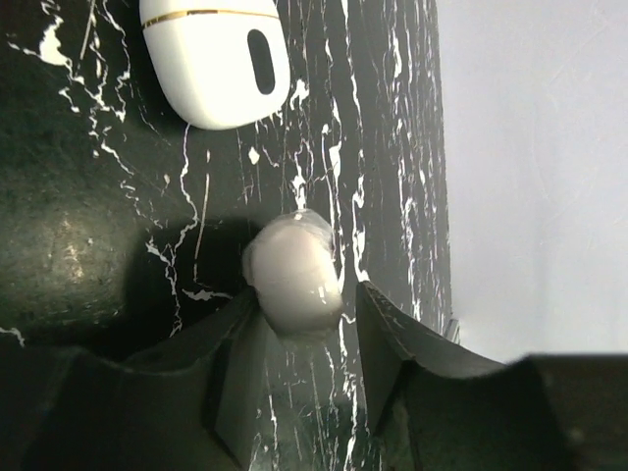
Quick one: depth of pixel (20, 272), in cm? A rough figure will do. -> Approximately 8 centimeters.
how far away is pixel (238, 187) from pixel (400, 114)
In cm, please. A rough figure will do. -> Best guess: 26 centimeters.
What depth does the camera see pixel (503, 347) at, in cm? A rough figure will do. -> Estimated at 69 centimeters.
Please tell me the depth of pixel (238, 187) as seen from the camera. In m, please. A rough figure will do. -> Pixel (238, 187) sits about 0.14 meters away.
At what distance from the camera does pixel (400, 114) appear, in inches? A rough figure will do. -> Somewhere near 14 inches.
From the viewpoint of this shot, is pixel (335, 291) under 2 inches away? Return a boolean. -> False
